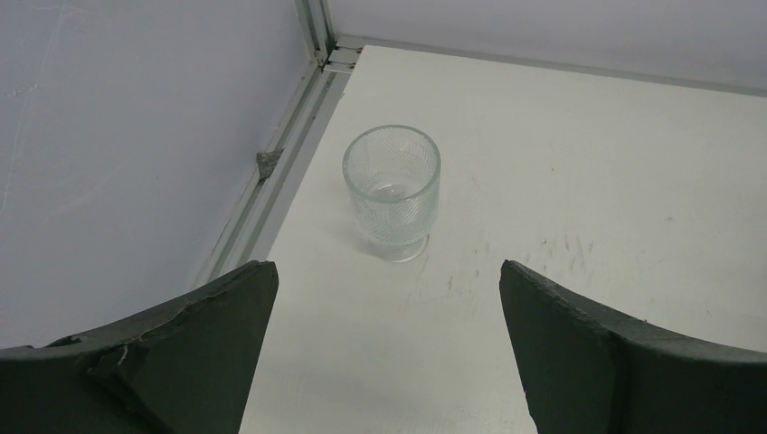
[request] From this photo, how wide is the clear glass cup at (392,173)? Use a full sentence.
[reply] A grasp on the clear glass cup at (392,173) requires a jaw opening of about 6.0 centimeters.
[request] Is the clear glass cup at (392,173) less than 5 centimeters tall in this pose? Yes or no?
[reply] No.
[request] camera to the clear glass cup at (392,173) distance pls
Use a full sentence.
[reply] From the lens, the clear glass cup at (392,173) is about 32.0 centimeters away.
